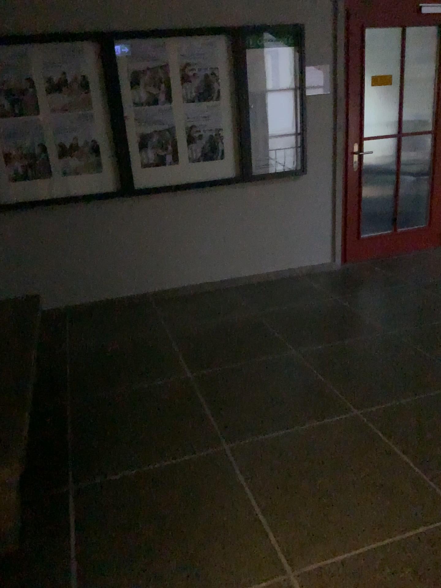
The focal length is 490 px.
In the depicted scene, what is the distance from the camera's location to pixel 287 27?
12.3 feet

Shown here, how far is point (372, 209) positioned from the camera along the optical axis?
4.72 meters

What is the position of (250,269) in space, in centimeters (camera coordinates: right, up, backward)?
(27, 16, -427)

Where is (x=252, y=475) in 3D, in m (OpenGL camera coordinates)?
(0.14, -0.77, -2.01)

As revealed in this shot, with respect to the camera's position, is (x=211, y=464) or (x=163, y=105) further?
(x=163, y=105)

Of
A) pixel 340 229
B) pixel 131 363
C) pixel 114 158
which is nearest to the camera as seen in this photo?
pixel 131 363

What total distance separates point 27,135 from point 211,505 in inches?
110

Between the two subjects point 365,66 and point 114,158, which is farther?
point 365,66

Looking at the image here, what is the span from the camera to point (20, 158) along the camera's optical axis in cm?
347

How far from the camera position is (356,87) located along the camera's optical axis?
4086 mm

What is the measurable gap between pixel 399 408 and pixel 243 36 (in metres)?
2.89

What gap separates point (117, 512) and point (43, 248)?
7.75 feet

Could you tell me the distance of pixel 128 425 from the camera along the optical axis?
2.42 meters

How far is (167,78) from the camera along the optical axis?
3.60m

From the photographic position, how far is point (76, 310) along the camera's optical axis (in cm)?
390

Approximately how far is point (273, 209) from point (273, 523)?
2865 millimetres

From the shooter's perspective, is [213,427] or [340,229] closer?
[213,427]

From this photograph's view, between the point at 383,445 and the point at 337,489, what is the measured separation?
1.15 feet

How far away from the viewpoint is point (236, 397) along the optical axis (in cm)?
258

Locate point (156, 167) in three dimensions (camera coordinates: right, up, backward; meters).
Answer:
(-0.49, 0.92, -3.76)

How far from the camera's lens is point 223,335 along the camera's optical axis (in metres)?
3.32

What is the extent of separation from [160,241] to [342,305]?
152 cm

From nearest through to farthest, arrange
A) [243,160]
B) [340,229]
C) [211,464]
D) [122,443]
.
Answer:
[211,464]
[122,443]
[243,160]
[340,229]
